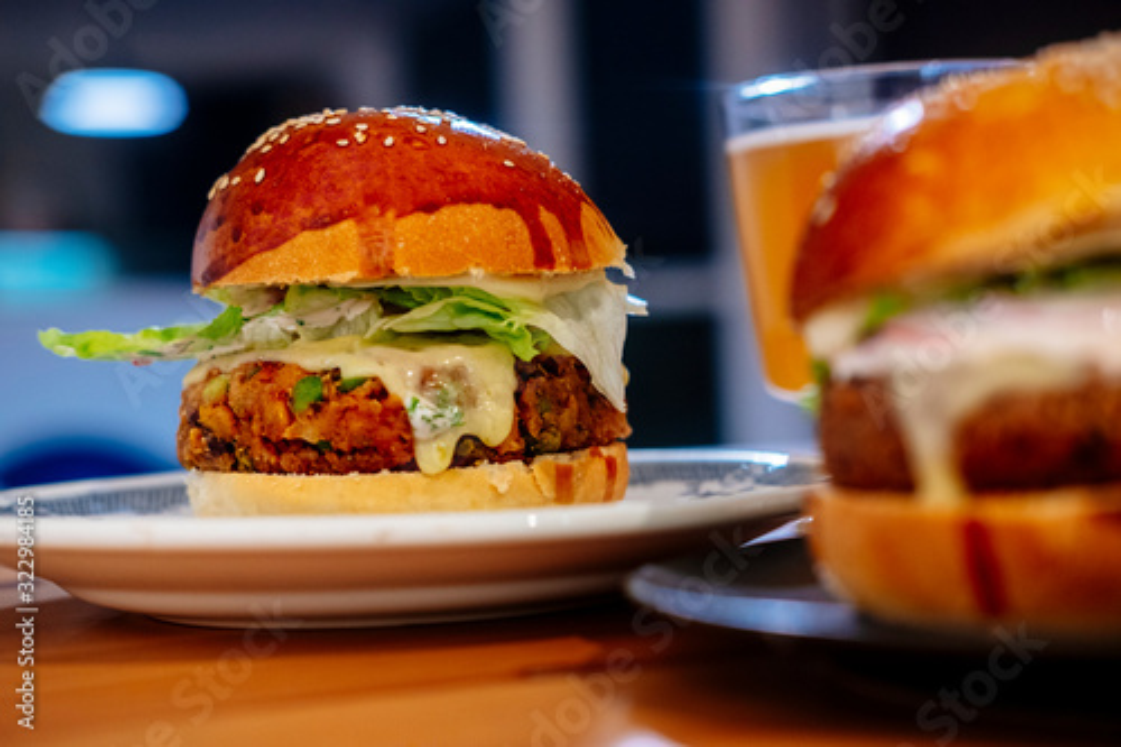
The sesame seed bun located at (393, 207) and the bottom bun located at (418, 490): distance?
approx 67 millimetres
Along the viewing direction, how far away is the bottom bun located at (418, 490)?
491 millimetres or so.
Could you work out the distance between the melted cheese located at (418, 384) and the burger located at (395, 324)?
About 18 millimetres apart.
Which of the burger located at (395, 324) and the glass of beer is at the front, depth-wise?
The burger, it seems.
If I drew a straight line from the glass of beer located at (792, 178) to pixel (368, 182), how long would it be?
About 167 millimetres.
